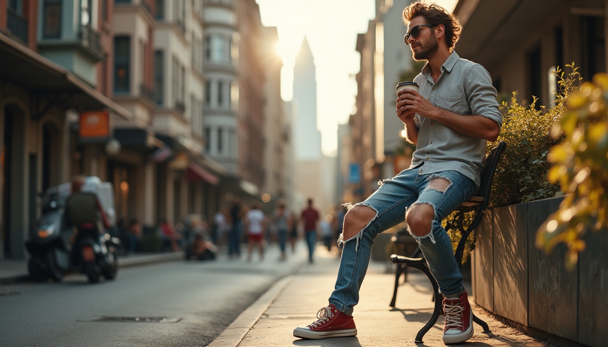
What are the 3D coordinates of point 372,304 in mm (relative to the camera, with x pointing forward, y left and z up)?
(6609, -635, -1221)

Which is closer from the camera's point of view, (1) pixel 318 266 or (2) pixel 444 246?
(2) pixel 444 246

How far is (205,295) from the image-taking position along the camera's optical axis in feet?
30.2

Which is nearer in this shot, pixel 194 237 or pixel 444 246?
pixel 444 246

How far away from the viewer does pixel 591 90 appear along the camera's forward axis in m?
2.03

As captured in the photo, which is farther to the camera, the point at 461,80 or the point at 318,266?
the point at 318,266

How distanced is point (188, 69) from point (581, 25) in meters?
26.6

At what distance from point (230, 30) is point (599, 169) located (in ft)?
169

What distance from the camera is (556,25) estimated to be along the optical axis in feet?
37.7

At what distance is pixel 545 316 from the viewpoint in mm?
3799

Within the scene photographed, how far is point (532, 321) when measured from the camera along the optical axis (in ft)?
13.2

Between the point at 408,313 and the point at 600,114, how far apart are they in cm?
394

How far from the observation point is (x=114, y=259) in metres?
11.8

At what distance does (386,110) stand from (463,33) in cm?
1818

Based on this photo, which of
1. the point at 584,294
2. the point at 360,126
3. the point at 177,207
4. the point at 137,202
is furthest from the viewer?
the point at 360,126

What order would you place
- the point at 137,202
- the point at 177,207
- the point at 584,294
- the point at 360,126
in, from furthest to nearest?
the point at 360,126 > the point at 177,207 > the point at 137,202 > the point at 584,294

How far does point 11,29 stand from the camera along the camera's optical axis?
54.1ft

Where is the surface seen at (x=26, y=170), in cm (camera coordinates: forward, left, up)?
(1752, 686, 7)

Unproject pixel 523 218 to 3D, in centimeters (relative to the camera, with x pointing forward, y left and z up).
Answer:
(416, -129, -26)

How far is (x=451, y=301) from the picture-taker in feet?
13.1

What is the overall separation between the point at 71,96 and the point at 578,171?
17638 mm

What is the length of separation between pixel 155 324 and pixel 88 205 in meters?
5.47

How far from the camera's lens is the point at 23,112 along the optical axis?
57.3 ft
